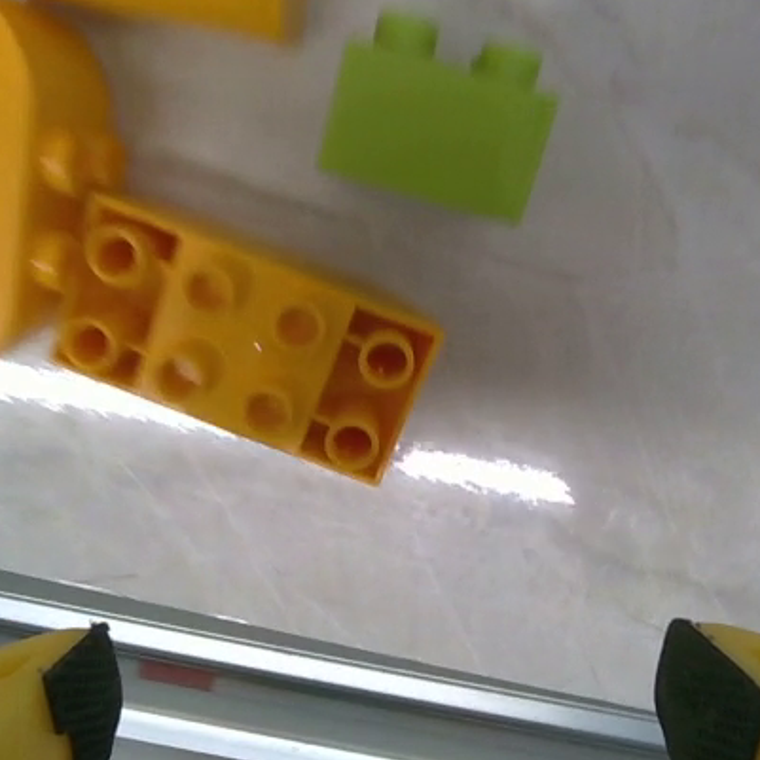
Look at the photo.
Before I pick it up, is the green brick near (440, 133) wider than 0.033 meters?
No
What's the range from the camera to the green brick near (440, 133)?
0.107 meters
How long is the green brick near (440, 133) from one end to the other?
0.031 meters
